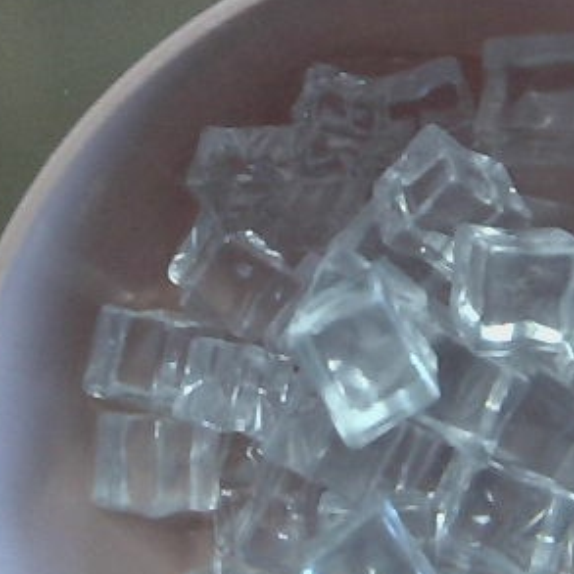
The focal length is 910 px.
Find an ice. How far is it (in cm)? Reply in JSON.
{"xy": [155, 471], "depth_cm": 20.9}
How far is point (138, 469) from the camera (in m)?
0.209
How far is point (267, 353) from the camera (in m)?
0.200
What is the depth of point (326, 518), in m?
0.198
